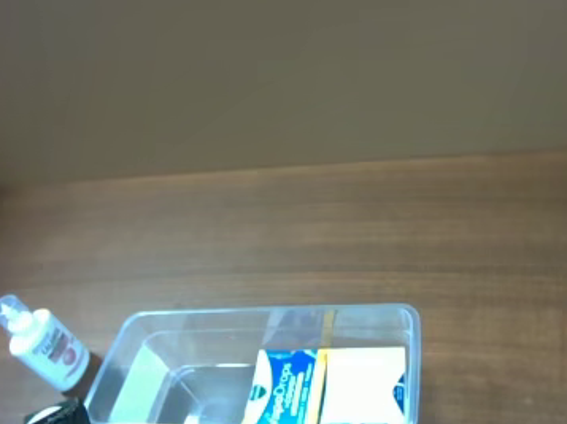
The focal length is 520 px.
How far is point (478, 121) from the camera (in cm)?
74.4
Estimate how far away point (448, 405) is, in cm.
51.8
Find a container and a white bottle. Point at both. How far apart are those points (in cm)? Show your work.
Container: pixel (173, 389), depth ≈ 59.4 cm
White bottle: pixel (46, 346), depth ≈ 58.6 cm
Difference across the image ≈ 15.2 cm
Depth difference = 59.4 - 58.6 = 0.8 cm
Straight-line distance = √(difference across the image² + depth difference²) = √(15.2² + 0.8²) = 15.2 cm
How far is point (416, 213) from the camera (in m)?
0.723
